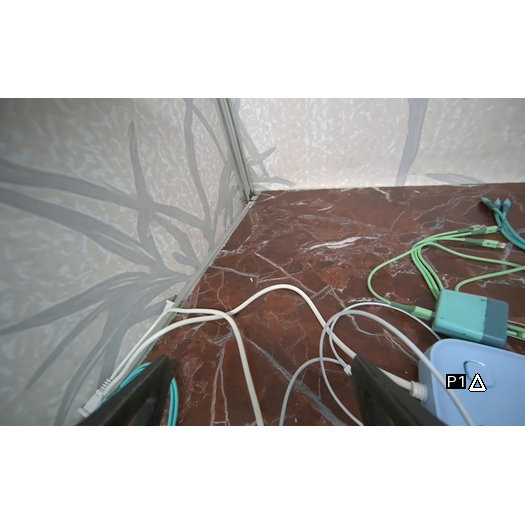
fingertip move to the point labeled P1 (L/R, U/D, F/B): right 6.6 inches, down 2.1 inches, forward 1.0 inches
